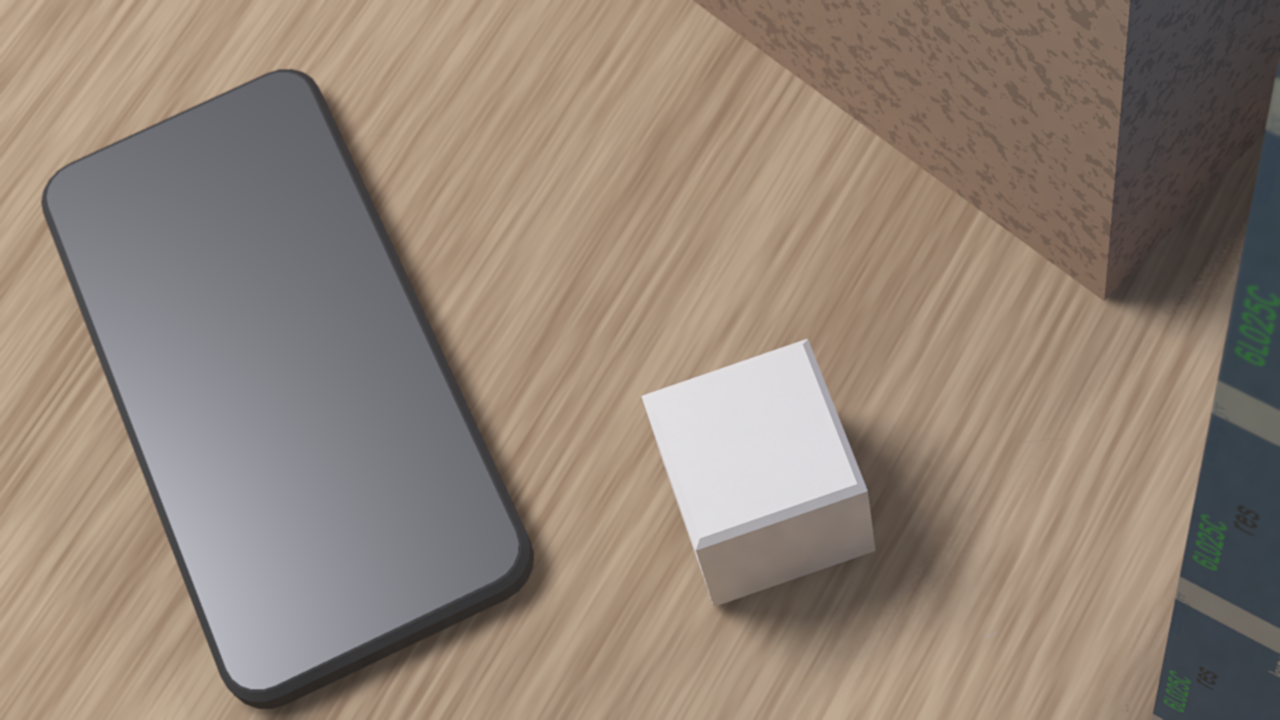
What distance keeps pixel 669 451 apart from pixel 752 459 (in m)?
0.016

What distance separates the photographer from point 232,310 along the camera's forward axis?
0.508 meters

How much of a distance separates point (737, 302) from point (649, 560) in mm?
61

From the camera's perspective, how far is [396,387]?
19.46 inches

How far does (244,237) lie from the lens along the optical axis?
1.692 feet

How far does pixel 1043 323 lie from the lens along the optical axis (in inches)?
19.26

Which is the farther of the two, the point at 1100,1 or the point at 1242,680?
the point at 1100,1

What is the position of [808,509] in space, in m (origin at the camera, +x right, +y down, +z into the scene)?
(0.032, 0.028, 0.443)

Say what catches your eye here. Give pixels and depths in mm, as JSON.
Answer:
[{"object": "phone", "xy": [282, 390], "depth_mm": 498}]

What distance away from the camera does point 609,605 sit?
475 millimetres

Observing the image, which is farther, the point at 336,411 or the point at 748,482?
the point at 336,411

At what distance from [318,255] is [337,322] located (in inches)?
0.69

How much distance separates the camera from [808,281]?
1.644 feet

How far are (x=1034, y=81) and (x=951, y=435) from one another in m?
0.080

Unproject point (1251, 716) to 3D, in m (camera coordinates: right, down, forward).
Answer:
(0.092, 0.054, 0.353)

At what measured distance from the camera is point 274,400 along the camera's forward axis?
0.497 meters

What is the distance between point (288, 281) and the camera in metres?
0.509

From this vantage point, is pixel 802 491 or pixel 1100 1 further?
pixel 802 491
